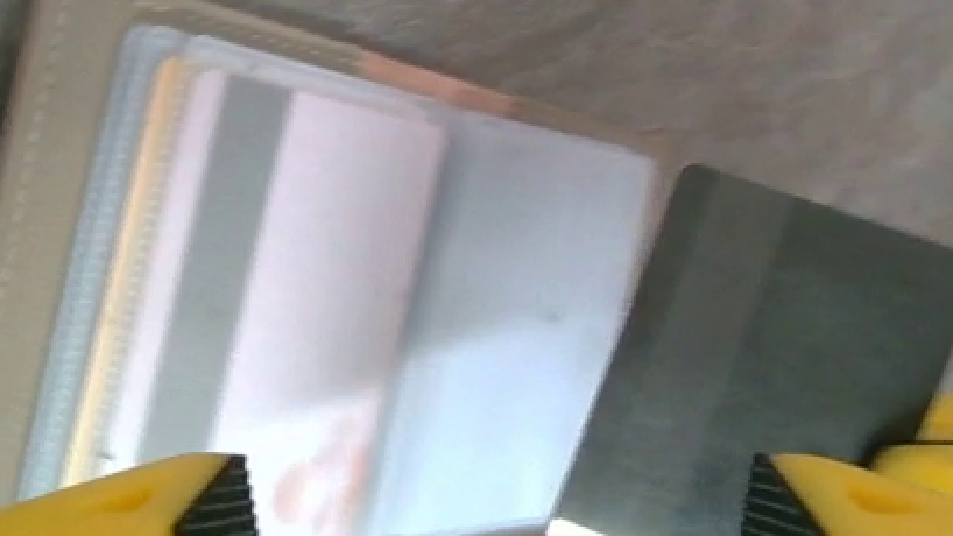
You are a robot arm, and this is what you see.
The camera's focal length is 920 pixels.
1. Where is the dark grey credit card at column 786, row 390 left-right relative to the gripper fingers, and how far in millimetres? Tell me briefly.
Roughly 45 mm right.
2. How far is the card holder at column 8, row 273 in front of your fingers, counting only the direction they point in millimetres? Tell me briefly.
Looks like 49 mm.
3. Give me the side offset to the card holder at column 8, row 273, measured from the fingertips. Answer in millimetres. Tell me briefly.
For the card holder at column 8, row 273: 76 mm left.
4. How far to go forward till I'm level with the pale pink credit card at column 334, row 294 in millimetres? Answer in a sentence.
It's 76 mm.
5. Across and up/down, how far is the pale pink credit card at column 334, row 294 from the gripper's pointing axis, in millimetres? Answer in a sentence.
It's 31 mm left and 28 mm down in the gripper's frame.
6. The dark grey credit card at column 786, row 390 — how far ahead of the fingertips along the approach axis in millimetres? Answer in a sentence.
It's 45 mm.
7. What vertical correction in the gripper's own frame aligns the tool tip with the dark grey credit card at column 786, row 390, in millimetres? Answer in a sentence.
Move the gripper 24 mm down.
